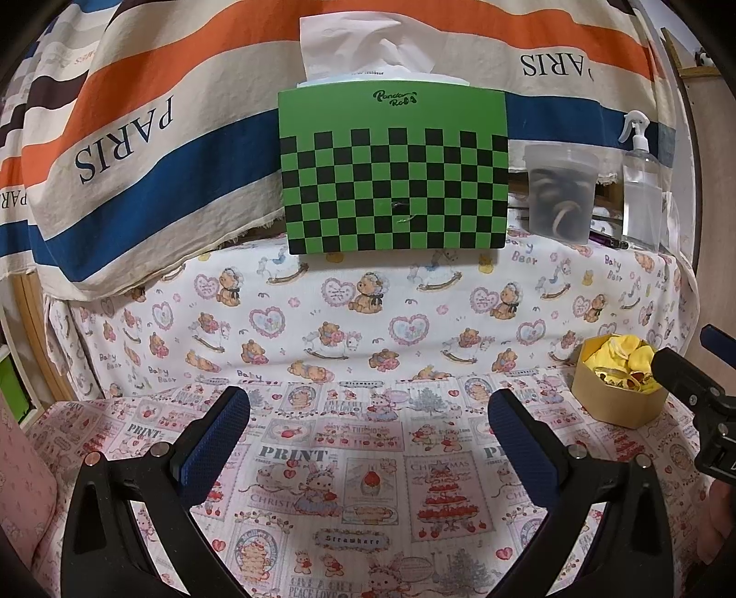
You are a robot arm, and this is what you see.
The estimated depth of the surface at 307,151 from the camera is 6.9 inches.
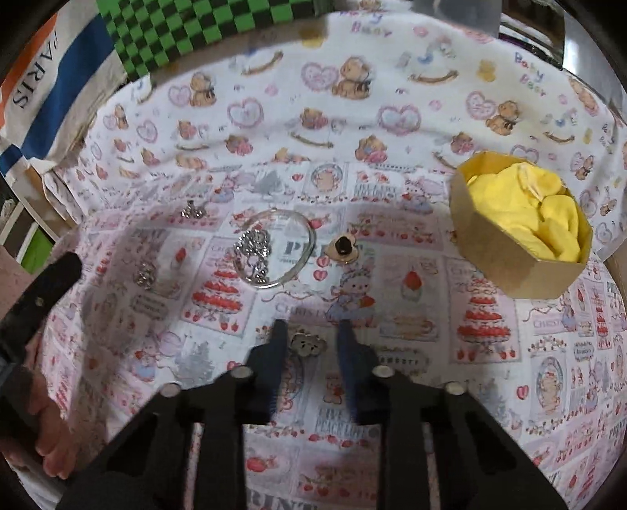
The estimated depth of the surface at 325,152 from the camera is 8.2 inches.
